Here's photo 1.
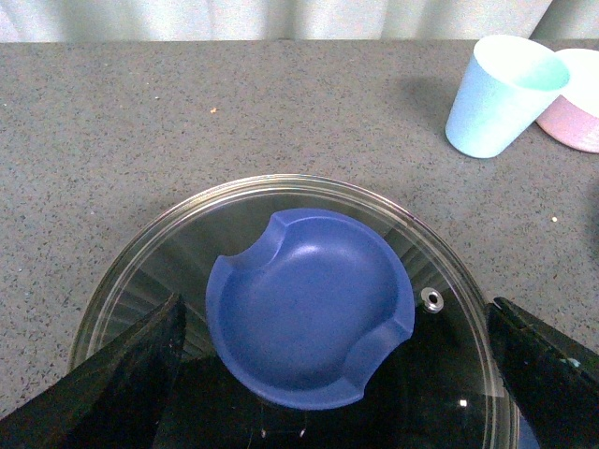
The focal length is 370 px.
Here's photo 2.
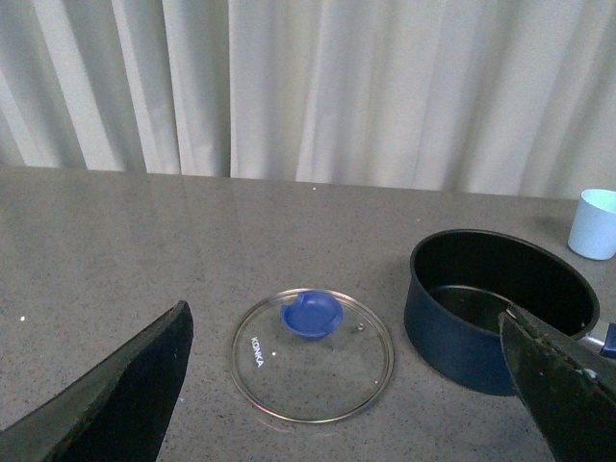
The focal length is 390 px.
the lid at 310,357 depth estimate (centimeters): 38.8
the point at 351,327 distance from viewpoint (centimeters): 42.4
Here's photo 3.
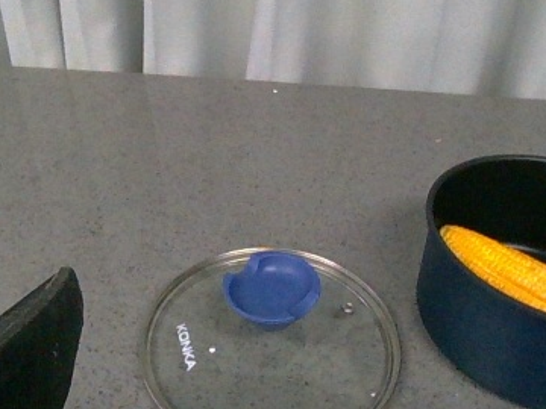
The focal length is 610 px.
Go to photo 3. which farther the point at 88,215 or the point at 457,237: point at 88,215
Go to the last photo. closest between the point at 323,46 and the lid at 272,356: lid at 272,356
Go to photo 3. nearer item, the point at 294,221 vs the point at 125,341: point at 125,341
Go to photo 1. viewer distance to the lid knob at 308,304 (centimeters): 10.7
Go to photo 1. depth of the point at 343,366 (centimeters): 9.7
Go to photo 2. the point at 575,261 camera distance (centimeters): 54.5
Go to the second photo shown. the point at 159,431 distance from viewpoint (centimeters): 8.5
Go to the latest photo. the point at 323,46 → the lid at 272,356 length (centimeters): 44.4
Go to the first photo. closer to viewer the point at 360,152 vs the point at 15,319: point at 15,319
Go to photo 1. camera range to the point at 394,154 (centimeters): 33.3
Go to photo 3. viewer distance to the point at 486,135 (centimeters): 64.5
